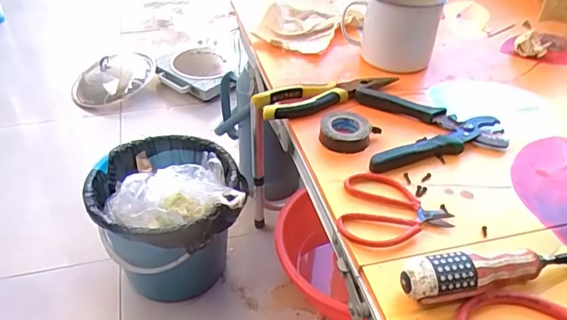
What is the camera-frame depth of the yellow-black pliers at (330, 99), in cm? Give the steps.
Edge pixels: (262, 118), (398, 77)
Physical span parallel to the image plane ~ 17.0 cm
Span in pixels = sqrt((398 - 262)**2 + (118 - 77)**2) = 142 px
Focal length ~ 480 px
Depth = focal length * physical span / span in pixels = 480 * 17.0 / 142 = 57.5 cm
